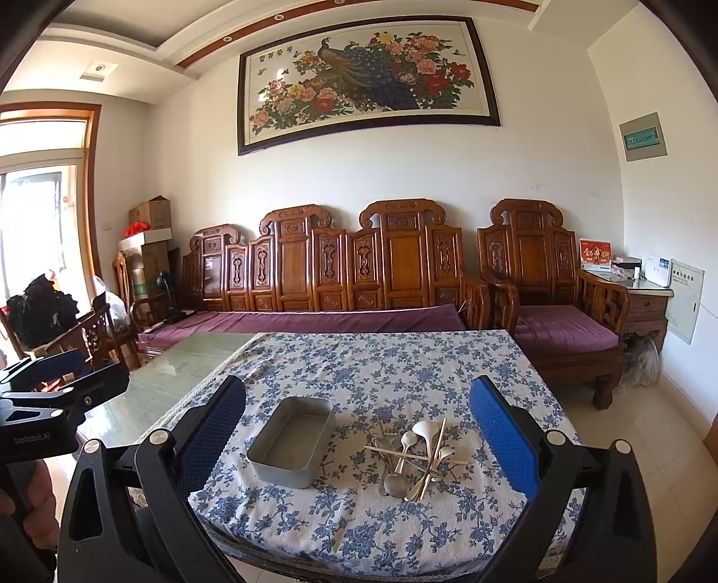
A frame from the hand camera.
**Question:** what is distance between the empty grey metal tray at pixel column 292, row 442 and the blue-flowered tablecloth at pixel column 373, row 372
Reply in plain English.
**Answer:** They're about 32.5 centimeters apart.

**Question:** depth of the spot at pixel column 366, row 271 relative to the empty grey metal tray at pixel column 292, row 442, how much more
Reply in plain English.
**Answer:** Just about 115.4 centimeters.

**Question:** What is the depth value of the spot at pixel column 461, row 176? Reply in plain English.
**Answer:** About 148.8 centimeters from the camera.

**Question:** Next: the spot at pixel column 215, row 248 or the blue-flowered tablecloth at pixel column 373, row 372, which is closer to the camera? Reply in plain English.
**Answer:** Pretty sure it's the blue-flowered tablecloth at pixel column 373, row 372.

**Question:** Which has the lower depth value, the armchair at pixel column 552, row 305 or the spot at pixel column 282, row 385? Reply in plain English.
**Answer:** The spot at pixel column 282, row 385 is closest.

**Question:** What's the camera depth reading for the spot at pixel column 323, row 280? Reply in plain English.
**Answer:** The depth is 172.1 centimeters.

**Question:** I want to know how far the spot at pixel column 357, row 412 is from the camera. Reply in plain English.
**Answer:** Close to 59.8 centimeters.

